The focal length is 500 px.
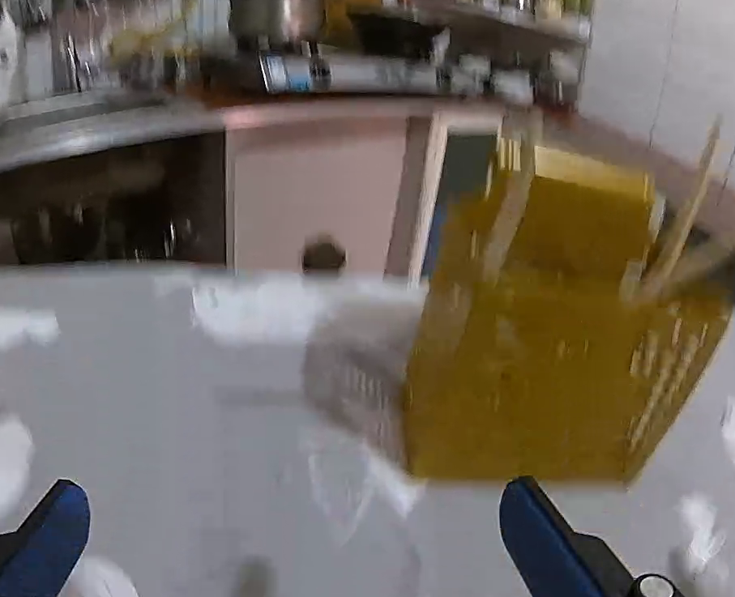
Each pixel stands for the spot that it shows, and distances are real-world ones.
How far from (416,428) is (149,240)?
4.083ft

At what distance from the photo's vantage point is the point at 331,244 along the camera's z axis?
1341mm

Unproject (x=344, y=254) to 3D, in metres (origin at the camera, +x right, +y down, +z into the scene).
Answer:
(-0.062, -0.122, 1.397)

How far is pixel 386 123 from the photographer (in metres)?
1.24

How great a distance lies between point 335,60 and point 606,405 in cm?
107.3

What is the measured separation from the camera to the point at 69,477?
215 millimetres

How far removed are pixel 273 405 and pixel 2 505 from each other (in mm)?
167

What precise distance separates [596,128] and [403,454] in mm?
1646

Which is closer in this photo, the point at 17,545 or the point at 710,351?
the point at 17,545

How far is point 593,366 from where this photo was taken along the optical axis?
0.723 feet

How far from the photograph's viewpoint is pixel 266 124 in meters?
1.01

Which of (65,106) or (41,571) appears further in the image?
(65,106)

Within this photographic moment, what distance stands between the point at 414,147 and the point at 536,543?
1.33m

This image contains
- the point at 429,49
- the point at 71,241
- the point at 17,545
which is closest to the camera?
the point at 17,545

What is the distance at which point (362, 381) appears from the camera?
1.037 feet

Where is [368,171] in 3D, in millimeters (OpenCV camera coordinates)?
(8, -334, 1291)

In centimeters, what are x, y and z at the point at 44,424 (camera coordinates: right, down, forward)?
(-18.4, 7.1, 23.8)

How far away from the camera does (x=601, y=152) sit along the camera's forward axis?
1218 mm

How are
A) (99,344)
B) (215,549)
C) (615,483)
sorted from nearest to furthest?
(215,549), (615,483), (99,344)

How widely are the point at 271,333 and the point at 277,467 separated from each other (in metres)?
0.11

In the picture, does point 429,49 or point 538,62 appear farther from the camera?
point 538,62

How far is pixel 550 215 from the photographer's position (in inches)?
10.32

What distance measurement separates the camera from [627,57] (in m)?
1.57
